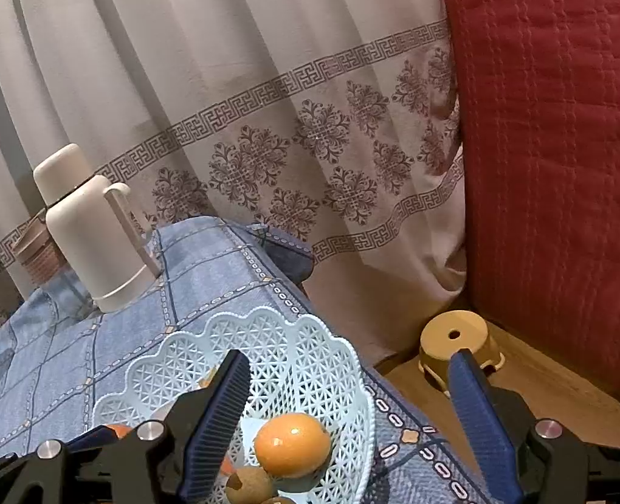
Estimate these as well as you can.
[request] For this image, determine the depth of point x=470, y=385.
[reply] About 9.5cm.
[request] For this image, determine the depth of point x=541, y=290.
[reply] About 84.0cm.
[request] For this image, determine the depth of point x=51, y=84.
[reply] About 53.3cm.
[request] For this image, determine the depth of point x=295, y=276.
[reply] About 73.6cm.
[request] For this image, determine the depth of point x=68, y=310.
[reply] About 57.2cm.
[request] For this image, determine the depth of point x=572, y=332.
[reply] About 76.9cm.
